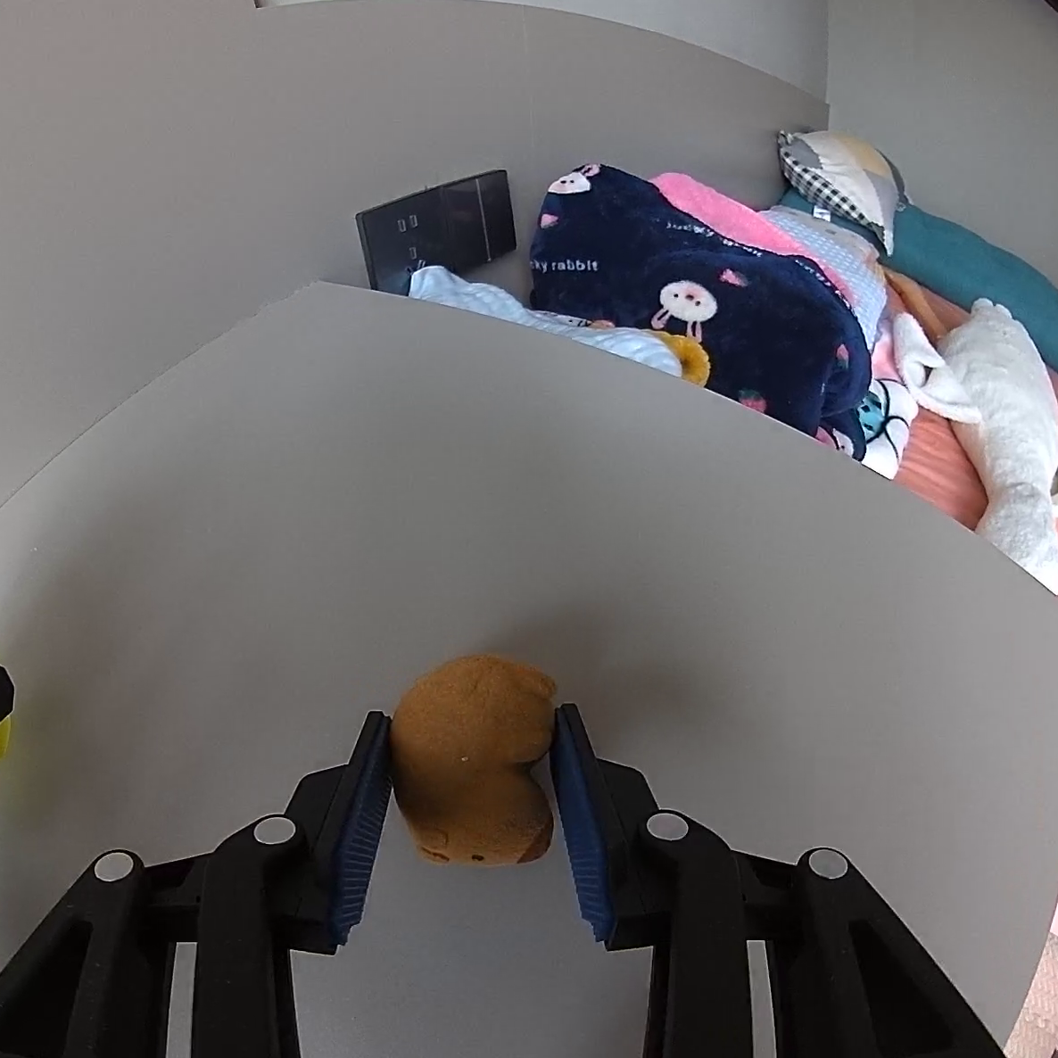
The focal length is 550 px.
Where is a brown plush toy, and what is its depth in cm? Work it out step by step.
Position in the image: (469, 736)
Opposite edges: (392, 758), (536, 761)
Size in the image = √((536 − 392)² + (761 − 758)²) = 144 px
Physical size ≈ 2.9 cm
Distance from the camera = focal length × physical size ÷ size in the image = 550 × 2.9 ÷ 144 = 11.1 cm
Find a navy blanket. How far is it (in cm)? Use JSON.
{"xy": [613, 252], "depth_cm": 36.5}
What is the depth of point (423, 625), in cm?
15.9
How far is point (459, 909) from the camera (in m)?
0.112
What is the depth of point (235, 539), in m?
0.188
